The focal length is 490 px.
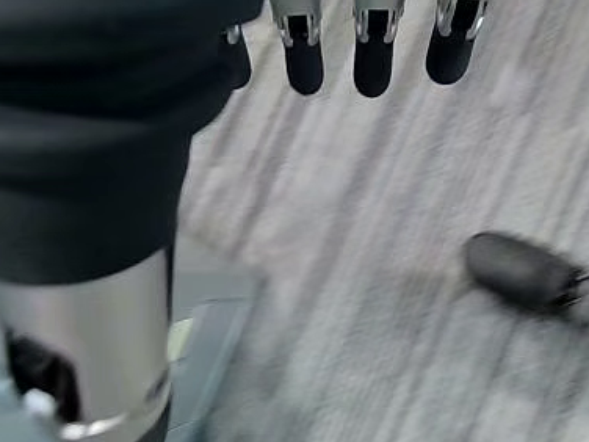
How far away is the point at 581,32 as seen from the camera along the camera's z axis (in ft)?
1.641

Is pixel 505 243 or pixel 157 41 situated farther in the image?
pixel 505 243

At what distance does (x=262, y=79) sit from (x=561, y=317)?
433 millimetres

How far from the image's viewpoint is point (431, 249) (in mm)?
523

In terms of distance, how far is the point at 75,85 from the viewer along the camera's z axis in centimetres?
5.3

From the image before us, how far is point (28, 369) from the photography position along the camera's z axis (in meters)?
0.088

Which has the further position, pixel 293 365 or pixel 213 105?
pixel 293 365

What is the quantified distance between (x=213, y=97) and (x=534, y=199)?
49.8cm

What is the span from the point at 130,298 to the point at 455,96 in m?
0.522

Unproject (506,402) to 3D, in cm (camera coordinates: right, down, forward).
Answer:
(20.8, 17.6, 48.2)

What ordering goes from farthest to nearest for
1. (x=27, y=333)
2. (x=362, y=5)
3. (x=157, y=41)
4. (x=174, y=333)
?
(x=174, y=333) → (x=362, y=5) → (x=27, y=333) → (x=157, y=41)

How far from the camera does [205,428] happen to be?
578 millimetres

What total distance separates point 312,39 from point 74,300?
12.1cm

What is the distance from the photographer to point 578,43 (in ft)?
1.638

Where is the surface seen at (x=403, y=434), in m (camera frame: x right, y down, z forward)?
(0.111, 0.217, 0.507)

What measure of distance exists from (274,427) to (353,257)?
203mm

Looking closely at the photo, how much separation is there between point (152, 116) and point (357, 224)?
0.501 meters

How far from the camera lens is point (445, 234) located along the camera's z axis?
1.708ft

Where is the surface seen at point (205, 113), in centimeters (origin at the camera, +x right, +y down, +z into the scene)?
(-1.2, -1.5, 6.9)

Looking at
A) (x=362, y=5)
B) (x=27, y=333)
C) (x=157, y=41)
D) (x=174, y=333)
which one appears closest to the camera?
(x=157, y=41)

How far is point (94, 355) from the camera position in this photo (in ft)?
0.273

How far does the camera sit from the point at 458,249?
1.687ft
